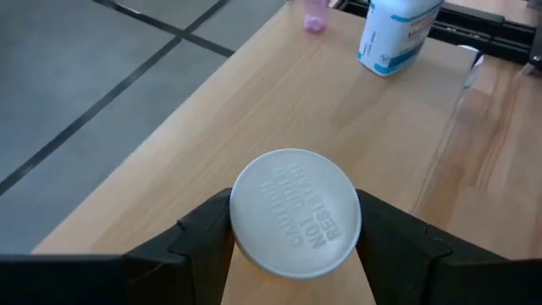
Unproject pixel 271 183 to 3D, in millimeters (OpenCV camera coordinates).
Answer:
(0, 10, 95)

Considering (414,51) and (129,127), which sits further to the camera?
(129,127)

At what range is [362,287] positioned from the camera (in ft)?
0.504

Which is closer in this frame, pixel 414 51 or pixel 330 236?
pixel 330 236

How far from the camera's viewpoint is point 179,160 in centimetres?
20.4

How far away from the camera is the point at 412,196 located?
0.580ft

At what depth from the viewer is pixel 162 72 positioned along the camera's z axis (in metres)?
1.705

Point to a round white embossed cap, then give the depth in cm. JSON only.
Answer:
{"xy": [295, 211], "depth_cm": 9.0}

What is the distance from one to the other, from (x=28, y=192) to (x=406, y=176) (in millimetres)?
1697

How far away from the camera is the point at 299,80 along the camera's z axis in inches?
9.32

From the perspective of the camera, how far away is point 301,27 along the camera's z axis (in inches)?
10.91

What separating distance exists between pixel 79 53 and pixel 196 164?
219.4 cm

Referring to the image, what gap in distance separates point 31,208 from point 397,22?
1648 millimetres

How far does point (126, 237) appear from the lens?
17.5cm

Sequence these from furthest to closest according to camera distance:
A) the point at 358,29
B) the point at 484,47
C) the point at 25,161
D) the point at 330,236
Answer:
the point at 25,161
the point at 484,47
the point at 358,29
the point at 330,236

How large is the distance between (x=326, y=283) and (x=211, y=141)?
12.6 cm

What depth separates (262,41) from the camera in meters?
0.270

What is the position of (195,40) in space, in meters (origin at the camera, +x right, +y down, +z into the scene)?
(-0.527, -0.777, 1.856)
